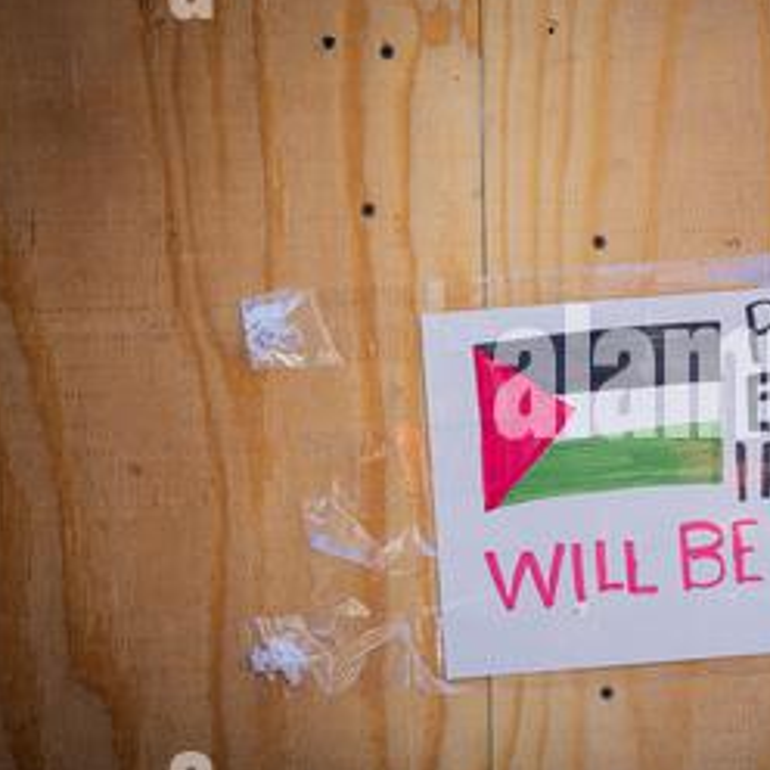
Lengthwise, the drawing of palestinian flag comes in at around 0.14 m.
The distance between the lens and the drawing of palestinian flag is 1.28 m.
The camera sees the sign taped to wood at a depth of 1.28 m.
